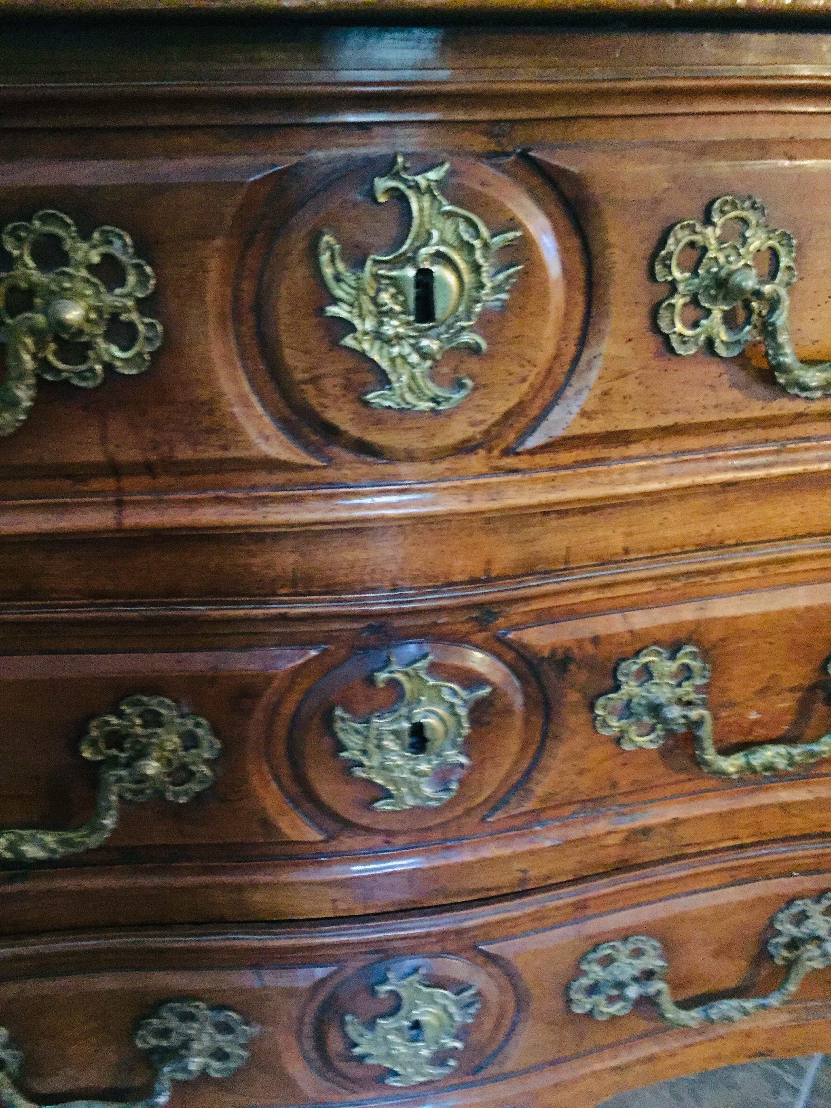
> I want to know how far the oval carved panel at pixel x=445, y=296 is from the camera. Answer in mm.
Around 390 mm.
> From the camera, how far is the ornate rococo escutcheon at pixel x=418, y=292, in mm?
Its depth is about 390 mm.
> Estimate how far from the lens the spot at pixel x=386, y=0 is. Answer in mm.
Roughly 339 mm from the viewpoint.
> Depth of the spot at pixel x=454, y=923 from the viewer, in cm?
50.4 cm.
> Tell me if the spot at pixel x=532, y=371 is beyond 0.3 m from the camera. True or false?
true
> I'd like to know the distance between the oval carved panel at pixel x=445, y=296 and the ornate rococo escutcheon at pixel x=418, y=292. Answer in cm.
Around 1.1 cm, point to point.
